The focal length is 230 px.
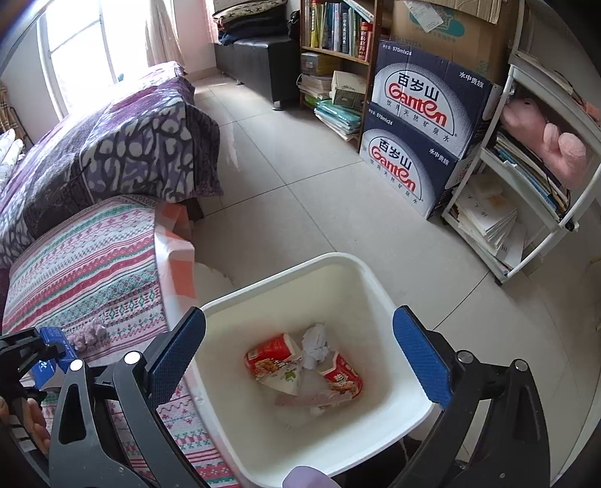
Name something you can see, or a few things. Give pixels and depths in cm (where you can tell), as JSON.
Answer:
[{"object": "white trash bin", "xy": [338, 306], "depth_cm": 35.5}, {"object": "white rack", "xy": [518, 179]}, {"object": "bookshelf", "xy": [334, 45]}, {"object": "purple patterned quilt", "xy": [132, 150], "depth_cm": 36.2}]

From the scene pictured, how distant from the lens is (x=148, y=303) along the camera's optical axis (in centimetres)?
22.8

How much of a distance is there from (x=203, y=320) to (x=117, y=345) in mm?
212

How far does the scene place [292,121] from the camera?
3.231 feet

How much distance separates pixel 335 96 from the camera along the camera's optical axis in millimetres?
700

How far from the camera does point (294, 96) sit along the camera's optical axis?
1.004 m

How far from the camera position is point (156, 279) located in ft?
0.803

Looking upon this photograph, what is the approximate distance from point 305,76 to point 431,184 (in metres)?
0.763

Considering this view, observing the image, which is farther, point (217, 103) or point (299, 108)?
point (217, 103)

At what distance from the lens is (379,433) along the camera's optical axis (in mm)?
178

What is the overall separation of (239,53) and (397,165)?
1.243 m

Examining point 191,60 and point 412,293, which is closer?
point 412,293

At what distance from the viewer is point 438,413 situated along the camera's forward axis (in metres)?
0.346

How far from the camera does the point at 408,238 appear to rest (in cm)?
60.8

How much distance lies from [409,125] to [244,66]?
1.137 meters

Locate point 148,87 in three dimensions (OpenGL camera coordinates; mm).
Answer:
(-526, 548, -529)

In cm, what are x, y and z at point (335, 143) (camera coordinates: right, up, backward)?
(14.1, 41.3, -87.0)

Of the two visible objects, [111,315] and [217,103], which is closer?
[111,315]
